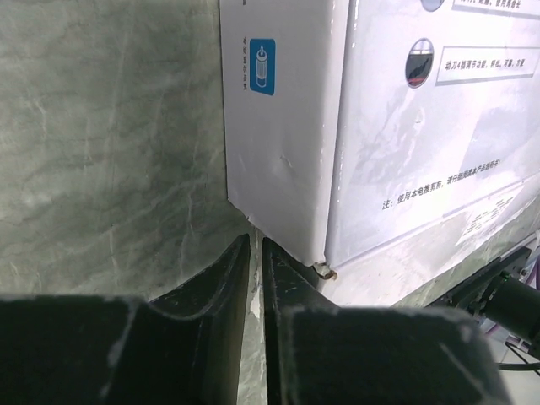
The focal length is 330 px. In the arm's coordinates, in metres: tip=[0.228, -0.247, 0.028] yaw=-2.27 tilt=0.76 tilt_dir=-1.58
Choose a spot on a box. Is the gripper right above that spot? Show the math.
Box: at (383, 116)
Spot straight below the gripper: (236, 228)
Offset right in the image ≈ 0.017 m
Offset up in the image ≈ 0.061 m
Image right, in the arm's axes = (cos(yaw), sin(yaw)) = (cos(-2.27), sin(-2.27)) = (-0.644, -0.765)
Image up, in the arm's axes = (-sin(yaw), cos(yaw)) = (0.765, -0.644)
Move = offset right × image right + offset up × image up = 0.017 × (-0.644, -0.765) + 0.061 × (0.765, -0.644) = (0.036, -0.052) m
Target = tip + move = (0.228, -0.247) + (0.036, -0.052) = (0.264, -0.299) m
Length of the move = √(0.036² + (-0.052)²) = 0.063 m
Lined up (within 0.02 m)? 0.063 ≥ 0.02, so no
